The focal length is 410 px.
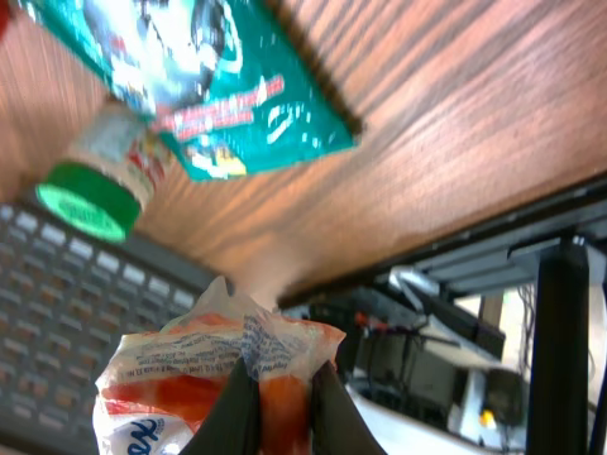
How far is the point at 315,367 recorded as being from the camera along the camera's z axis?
8.3 cm

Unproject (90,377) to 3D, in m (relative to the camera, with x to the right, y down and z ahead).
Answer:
(-0.243, 0.171, 0.455)

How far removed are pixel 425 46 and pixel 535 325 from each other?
166 millimetres

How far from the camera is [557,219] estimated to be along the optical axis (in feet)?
0.743

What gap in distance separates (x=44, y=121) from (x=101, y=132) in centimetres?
13.7

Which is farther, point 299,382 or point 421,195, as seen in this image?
point 421,195

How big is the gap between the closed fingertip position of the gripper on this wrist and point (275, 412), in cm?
1.9

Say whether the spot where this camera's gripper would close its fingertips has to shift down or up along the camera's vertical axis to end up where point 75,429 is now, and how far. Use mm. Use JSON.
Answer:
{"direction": "down", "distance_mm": 184}

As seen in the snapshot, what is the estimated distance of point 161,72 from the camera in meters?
0.221

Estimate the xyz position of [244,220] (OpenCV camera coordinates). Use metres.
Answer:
(-0.058, -0.007, 0.400)

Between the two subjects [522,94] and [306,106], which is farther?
[306,106]

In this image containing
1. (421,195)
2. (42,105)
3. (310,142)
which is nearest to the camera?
(310,142)

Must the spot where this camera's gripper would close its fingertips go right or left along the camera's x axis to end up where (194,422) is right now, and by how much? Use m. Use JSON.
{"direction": "left", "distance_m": 0.021}

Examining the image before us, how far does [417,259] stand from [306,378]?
0.259m

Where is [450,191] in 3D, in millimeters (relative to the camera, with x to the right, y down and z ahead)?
(92, -23, 262)

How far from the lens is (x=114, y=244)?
1.713 ft

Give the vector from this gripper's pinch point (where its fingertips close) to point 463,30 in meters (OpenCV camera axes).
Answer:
(0.070, -0.116, 0.077)

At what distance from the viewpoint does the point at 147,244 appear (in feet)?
1.783

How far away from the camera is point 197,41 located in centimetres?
19.6

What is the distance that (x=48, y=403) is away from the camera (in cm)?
42.7

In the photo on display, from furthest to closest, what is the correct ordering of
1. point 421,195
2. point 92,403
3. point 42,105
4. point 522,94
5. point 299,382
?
point 92,403, point 42,105, point 421,195, point 522,94, point 299,382

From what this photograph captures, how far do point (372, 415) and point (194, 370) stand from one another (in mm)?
342

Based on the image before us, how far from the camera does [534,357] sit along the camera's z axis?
0.224 m

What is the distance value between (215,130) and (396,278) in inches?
7.41

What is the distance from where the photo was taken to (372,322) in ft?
1.424

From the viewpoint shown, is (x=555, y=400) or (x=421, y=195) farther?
(x=421, y=195)

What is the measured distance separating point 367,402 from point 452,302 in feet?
0.451
